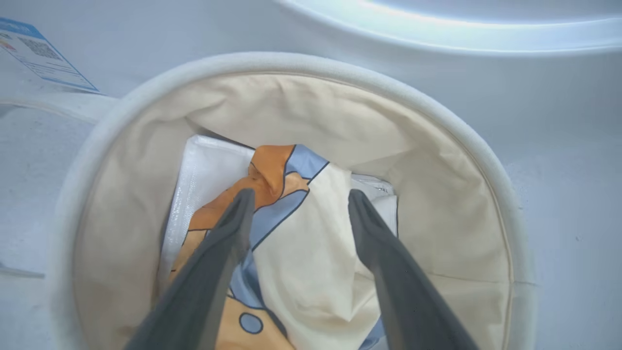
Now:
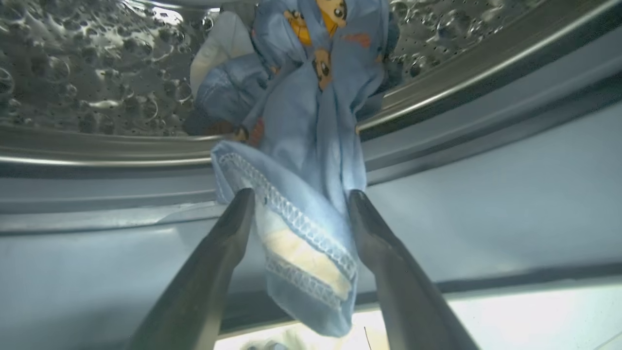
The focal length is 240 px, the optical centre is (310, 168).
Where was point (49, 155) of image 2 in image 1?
out of view
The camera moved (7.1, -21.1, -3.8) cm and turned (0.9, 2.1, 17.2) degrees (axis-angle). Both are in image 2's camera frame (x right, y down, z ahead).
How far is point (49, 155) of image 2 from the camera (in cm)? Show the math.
Match in image 1: out of view, so can't triangulate
Depth by eye ≈ 11.3 cm
